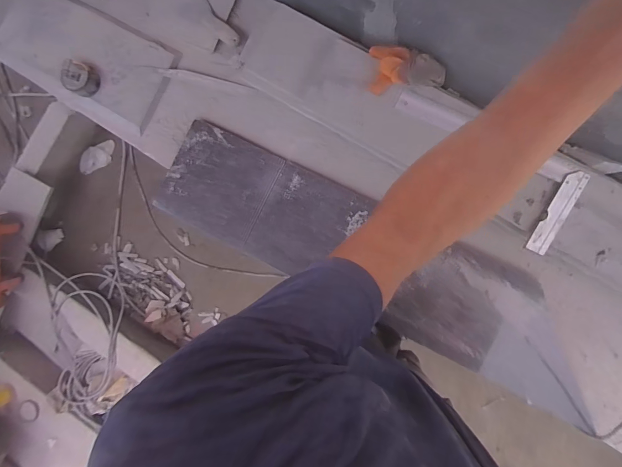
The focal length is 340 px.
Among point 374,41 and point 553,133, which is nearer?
point 553,133

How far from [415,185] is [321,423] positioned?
215mm

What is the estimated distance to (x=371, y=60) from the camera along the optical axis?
2.071ft

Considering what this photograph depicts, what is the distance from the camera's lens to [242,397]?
0.627ft

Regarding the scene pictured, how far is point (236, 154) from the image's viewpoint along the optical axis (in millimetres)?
750

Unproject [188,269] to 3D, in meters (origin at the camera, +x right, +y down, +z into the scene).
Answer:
(-0.589, 0.174, 1.654)

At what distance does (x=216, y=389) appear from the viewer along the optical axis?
19.1cm

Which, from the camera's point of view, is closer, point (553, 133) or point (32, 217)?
point (553, 133)

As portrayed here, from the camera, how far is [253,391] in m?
0.195

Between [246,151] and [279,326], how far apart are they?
1.863 feet

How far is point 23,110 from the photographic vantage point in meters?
1.742

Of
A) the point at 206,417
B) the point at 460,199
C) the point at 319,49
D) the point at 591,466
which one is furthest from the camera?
the point at 591,466

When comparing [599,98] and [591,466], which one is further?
[591,466]

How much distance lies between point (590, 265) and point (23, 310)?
218.4 cm

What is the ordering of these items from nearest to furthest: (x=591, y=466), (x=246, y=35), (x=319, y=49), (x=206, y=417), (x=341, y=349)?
1. (x=206, y=417)
2. (x=341, y=349)
3. (x=319, y=49)
4. (x=246, y=35)
5. (x=591, y=466)

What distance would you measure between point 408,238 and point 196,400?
0.220 meters

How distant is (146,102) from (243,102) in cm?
24.6

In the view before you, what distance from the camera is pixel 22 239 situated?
4.876ft

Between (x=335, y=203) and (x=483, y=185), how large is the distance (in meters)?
0.452

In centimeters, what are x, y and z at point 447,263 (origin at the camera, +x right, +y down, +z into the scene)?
(28.0, 6.2, 70.4)

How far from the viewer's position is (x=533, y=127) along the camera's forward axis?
0.273 metres

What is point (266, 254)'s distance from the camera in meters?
0.758

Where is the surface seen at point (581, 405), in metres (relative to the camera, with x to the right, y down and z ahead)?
(0.536, 0.341, 0.684)
